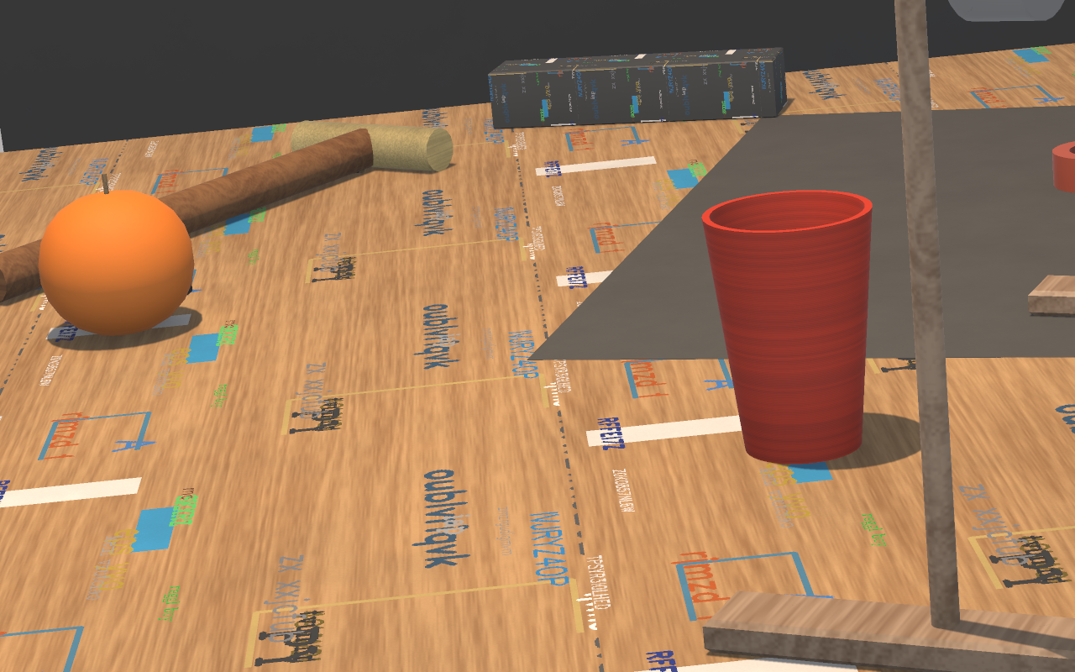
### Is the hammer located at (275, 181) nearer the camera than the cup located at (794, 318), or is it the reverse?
the cup

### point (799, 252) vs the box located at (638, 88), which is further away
the box located at (638, 88)

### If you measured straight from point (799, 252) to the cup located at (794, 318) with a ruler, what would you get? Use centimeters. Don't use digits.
three centimetres

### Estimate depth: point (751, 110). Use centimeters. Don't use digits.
one hundred seventy-four centimetres

